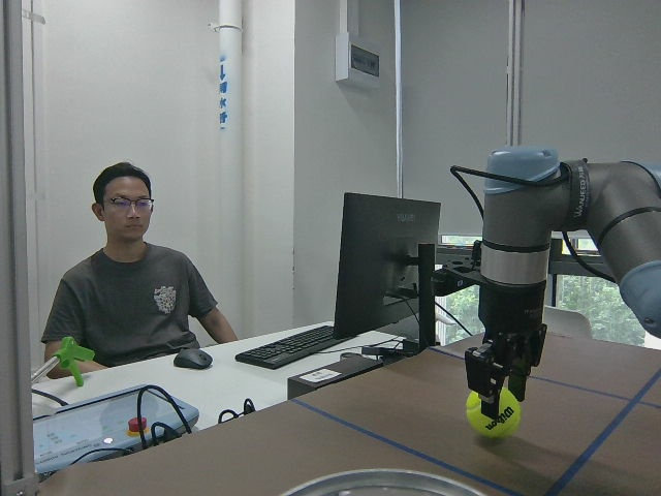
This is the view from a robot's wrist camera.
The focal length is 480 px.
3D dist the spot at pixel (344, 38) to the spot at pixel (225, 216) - 3.7ft
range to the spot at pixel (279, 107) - 7.9ft
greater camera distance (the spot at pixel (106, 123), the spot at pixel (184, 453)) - the spot at pixel (106, 123)
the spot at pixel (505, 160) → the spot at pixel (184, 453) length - 1.7ft
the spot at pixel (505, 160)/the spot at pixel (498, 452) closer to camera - the spot at pixel (505, 160)
